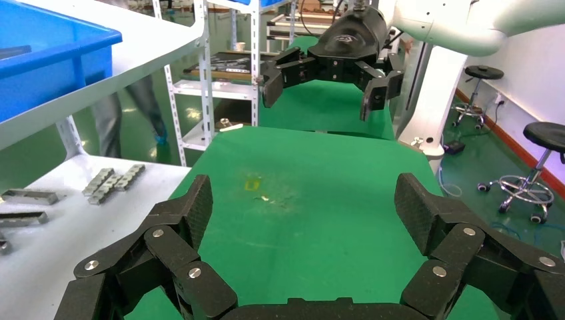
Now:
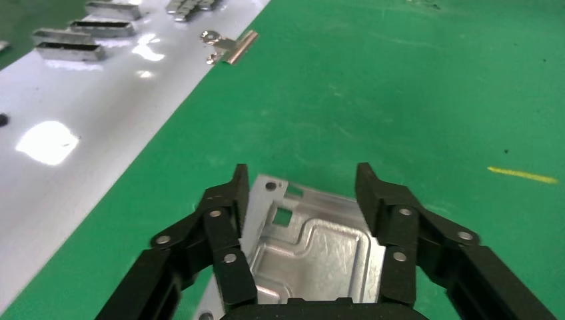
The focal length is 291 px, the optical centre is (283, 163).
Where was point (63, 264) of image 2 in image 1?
out of view
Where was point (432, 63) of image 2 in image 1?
[270, 265]
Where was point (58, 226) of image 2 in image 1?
out of view
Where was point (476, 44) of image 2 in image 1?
[304, 244]
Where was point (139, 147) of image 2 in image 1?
out of view
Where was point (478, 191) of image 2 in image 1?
out of view
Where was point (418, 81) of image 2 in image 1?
[257, 284]
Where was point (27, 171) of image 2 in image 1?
out of view
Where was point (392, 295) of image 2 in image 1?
on the gripper
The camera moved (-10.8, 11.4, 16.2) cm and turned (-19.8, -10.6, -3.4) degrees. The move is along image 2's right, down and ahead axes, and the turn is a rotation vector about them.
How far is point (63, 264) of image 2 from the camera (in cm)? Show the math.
Match in image 1: out of view, so can't triangulate
Depth by eye ≈ 21.3 cm
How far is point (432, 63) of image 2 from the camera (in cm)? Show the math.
Match in image 1: (270, 265)
Lens distortion: small
Without the rotation = (270, 265) rotated by (19.8, 10.6, 3.4) degrees = (321, 161)
Shift in x = 321 − 432 = -111 px
Pixels from centre = 321 − 283 = 38 px
Depth = (focal length × move right − pixels from centre × move ahead) / shift = (291 × (-10.8) − 38 × 16.2) / (-111) = (-3142.8 − 615.6) / (-111) = -3758.4 / (-111) = 33.9 cm
